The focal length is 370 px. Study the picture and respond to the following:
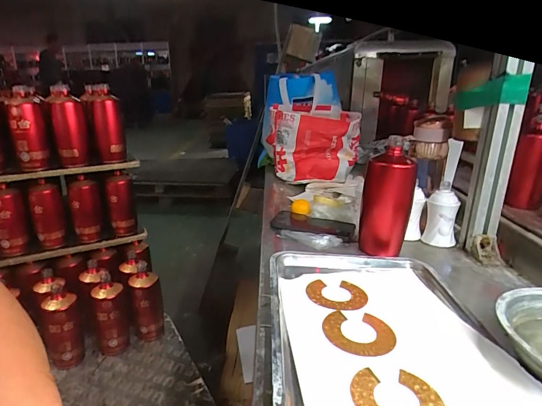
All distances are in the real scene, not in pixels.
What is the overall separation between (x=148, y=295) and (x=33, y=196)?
42.0 cm

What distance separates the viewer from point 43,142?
0.946m

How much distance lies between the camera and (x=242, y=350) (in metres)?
1.220

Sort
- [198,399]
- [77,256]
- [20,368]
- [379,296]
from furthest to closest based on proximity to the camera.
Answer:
1. [77,256]
2. [198,399]
3. [379,296]
4. [20,368]

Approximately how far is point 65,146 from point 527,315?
1038mm

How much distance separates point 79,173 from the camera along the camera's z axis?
39.43 inches

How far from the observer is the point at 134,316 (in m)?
0.942

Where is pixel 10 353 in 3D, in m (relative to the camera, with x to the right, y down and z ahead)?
(-0.190, 0.110, 0.255)

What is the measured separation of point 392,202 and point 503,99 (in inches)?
9.27

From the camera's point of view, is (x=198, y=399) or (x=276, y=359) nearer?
(x=276, y=359)

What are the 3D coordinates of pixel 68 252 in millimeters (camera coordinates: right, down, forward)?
(-595, 145, 1037)

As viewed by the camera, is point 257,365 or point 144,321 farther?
point 144,321

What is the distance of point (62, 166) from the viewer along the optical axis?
3.193 feet

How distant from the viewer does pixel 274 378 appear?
35.6cm

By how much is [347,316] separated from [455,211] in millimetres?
376

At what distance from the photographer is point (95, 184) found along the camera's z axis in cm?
103.5

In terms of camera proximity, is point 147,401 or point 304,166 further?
point 304,166

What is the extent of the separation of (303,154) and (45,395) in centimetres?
95.2

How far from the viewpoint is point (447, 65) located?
165.0 cm

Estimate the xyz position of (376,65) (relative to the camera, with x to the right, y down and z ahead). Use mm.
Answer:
(480, -632, 1729)

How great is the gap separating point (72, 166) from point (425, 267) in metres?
0.888

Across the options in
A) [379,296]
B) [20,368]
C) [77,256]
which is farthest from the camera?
[77,256]

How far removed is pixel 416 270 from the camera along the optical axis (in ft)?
2.010
